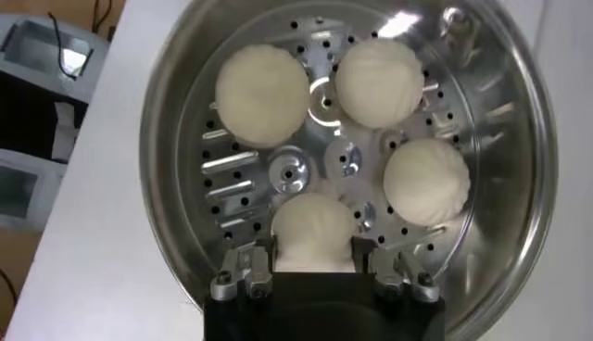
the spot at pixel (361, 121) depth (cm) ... 27.0
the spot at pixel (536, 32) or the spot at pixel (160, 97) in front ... spot at pixel (160, 97)
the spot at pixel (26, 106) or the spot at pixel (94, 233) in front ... spot at pixel (94, 233)
